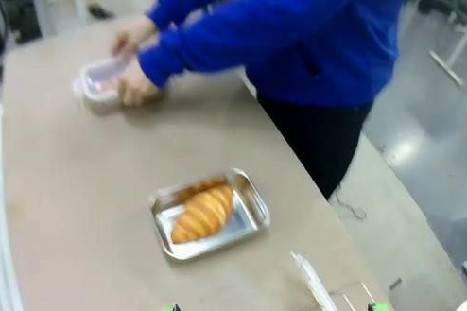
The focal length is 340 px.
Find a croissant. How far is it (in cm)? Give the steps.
Location: (201, 214)
Edges: (172, 227), (231, 203)
Size in the image = √((231 - 172)² + (227 - 203)²) = 64 px
Physical size ≈ 11.1 cm
Distance = focal length × physical size / size in the image = 340 × 11.1 / 64 = 59.0 cm
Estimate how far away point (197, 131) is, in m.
0.710
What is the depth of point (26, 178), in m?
0.594
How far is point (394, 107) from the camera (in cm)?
223.5
